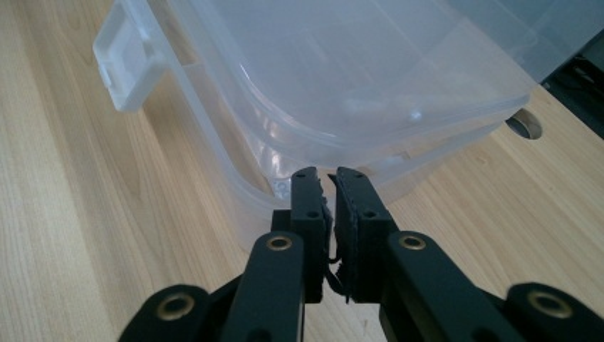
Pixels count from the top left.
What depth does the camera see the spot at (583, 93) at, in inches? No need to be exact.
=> 63 inches
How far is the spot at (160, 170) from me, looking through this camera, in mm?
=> 236 millimeters
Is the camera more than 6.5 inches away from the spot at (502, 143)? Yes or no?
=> yes
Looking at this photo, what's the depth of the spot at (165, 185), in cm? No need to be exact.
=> 23 centimeters
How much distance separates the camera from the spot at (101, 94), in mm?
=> 261 millimeters
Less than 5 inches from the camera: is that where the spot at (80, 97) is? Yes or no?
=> no
